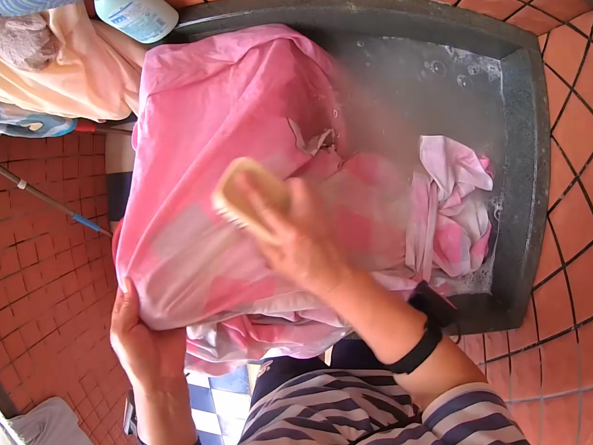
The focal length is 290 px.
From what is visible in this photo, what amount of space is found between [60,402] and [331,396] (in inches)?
46.56

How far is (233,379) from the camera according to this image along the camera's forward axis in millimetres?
1319

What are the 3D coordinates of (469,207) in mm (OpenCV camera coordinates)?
(336, -32, 484)

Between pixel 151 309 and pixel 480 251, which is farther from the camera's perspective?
pixel 480 251

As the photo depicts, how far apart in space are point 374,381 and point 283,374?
0.679ft

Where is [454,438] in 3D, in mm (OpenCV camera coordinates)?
(146, 194, 174)

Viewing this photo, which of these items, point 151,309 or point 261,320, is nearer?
point 151,309

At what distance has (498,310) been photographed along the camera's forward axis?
0.439 meters

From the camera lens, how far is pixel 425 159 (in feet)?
1.517

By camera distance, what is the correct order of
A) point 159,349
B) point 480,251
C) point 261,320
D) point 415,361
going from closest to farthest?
point 159,349, point 415,361, point 261,320, point 480,251

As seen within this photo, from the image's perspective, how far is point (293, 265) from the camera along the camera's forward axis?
0.987 feet

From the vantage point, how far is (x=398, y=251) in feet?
1.517

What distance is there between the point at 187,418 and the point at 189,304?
0.446ft

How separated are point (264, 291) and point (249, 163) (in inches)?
5.56

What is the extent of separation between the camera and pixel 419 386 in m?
0.263

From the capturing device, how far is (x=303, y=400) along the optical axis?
36.0cm

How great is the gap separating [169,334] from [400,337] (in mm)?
248

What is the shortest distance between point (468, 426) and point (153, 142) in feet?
1.530

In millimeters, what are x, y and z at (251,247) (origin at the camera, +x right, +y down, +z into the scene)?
(-51, 28, 322)

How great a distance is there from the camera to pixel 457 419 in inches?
7.53

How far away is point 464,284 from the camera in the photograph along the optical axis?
0.511 metres

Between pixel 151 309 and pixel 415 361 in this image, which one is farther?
pixel 415 361

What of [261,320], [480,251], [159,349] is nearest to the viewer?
[159,349]
